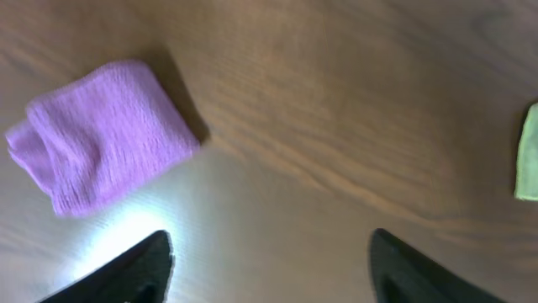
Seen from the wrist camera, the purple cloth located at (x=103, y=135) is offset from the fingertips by 0.16 metres left.
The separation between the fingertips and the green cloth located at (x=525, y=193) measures 0.40 metres.
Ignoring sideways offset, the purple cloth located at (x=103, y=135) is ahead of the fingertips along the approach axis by 0.17 metres.
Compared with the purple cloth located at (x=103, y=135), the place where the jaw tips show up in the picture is lower.
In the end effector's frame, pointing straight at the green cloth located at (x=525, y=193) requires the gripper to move down.
